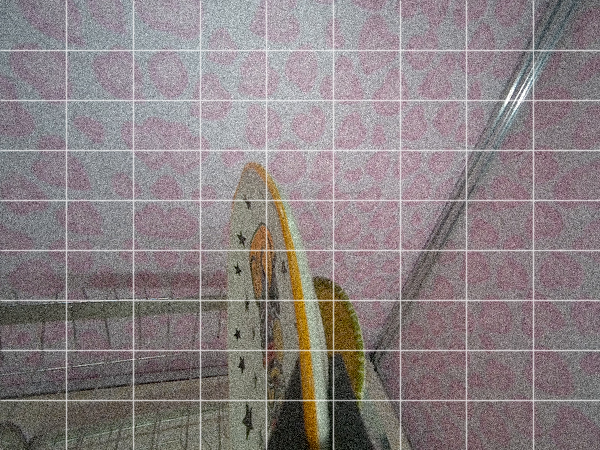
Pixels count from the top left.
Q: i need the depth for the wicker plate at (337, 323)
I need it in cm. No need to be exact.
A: 26 cm
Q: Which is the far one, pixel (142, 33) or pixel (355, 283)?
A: pixel (355, 283)
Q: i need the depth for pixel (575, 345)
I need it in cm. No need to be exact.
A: 37 cm
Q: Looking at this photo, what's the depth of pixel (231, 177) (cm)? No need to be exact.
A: 46 cm
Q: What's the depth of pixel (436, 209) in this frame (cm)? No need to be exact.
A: 59 cm
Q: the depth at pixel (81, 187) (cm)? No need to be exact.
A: 42 cm
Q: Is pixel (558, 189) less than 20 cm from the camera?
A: no
